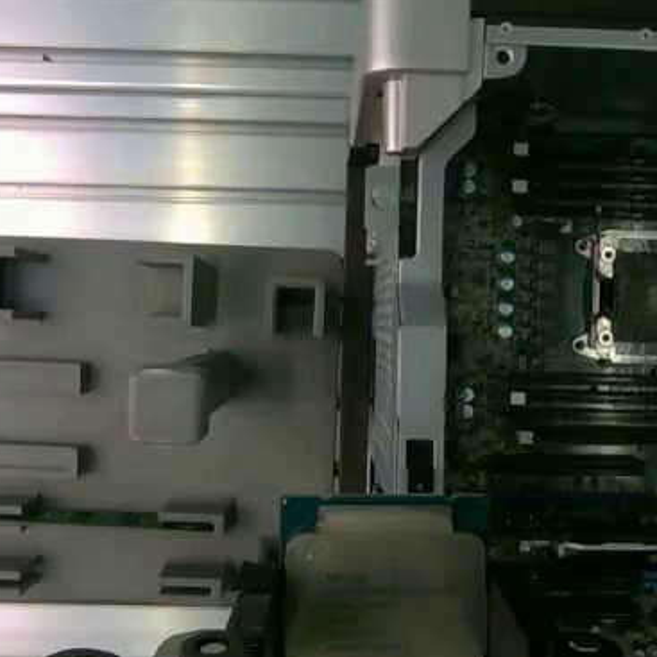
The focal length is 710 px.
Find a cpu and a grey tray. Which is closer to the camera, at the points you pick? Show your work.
Cpu: at (383, 623), depth ~ 14.5 cm
Grey tray: at (113, 332), depth ~ 40.5 cm
Depths: 14.5 < 40.5
Closer to the camera: cpu
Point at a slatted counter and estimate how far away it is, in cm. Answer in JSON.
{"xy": [42, 61], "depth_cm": 40.8}
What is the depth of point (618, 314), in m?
0.400
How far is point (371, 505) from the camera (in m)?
0.150
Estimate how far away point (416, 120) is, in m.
0.250
